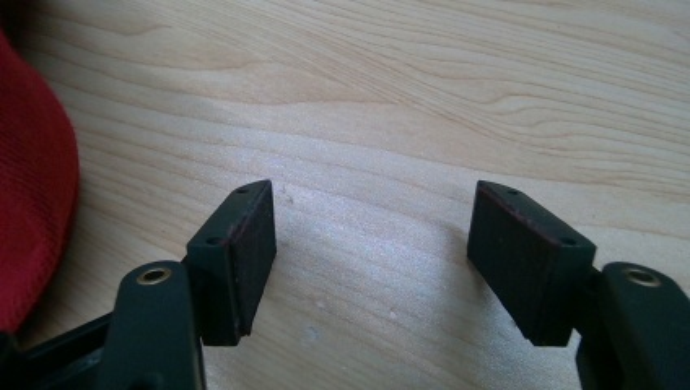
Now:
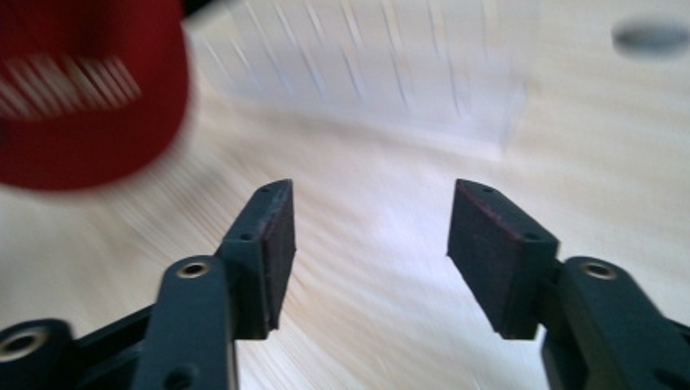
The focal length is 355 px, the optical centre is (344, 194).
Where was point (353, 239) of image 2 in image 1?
[110, 48]
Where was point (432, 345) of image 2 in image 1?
[221, 155]
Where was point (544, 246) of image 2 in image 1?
on the gripper
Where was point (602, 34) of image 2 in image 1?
out of view
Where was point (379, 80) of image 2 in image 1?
out of view
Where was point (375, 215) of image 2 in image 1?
[145, 18]
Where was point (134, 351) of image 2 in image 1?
on the gripper
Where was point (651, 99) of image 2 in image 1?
out of view
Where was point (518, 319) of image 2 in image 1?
on the gripper
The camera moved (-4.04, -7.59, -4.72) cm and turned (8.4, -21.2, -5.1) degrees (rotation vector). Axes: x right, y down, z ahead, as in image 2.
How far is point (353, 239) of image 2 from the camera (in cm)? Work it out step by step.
Match in image 1: (110, 48)
Lens distortion: small
With the camera's turn undone = (110, 48) rotated by (-8.4, 21.2, 5.1) degrees = (282, 110)
Disparity in y = 110 - 239 = -129 px
Pixels from centre = 110 - 194 = -84 px
Depth = (focal length × move down - pixels from centre × move ahead) / disparity = (355 × (-7.59) - (-84) × (-4.72)) / (-129) = (-2694.45 - 396.48) / (-129) = -3090.93 / (-129) = 24.0 cm
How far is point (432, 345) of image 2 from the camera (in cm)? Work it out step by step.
Match in image 1: (221, 155)
Lens distortion: small
With the camera's turn undone = (221, 155) rotated by (-8.4, 21.2, 5.1) degrees = (359, 204)
Disparity in y = 204 - 345 = -141 px
Pixels from centre = 204 - 194 = 10 px
Depth = (focal length × move down - pixels from centre × move ahead) / disparity = (355 × (-7.59) - 10 × (-4.72)) / (-141) = (-2694.45 - (-47.2)) / (-141) = -2647.25 / (-141) = 18.8 cm
